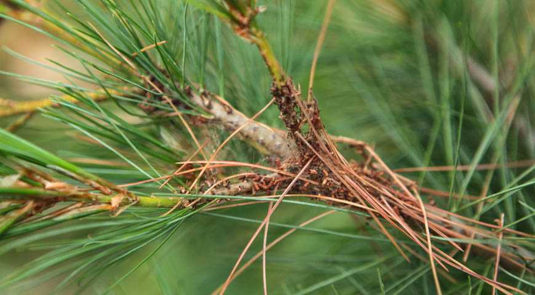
object width the brown pine needle near (229, 139) (cm): 0.1
